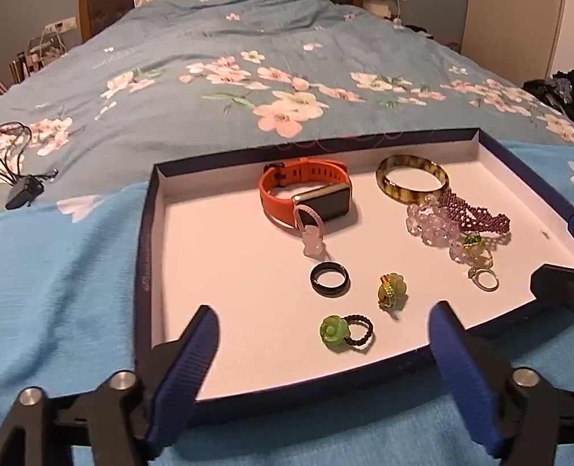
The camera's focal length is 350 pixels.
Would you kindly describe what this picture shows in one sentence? A gripper's dark fingers reach towards a white, dark-edged tray holding a watch, rings and beaded jewellery, set on a blue-grey floral bedspread.
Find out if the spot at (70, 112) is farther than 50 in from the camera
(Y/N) N.
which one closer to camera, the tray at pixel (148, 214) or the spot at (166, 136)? The tray at pixel (148, 214) is closer to the camera.
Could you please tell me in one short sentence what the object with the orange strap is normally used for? It is a smartwatch, normally worn on the wrist to tell the time and show notifications.
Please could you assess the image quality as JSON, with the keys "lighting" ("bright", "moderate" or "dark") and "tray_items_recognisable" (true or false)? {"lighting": "moderate", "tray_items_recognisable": true}
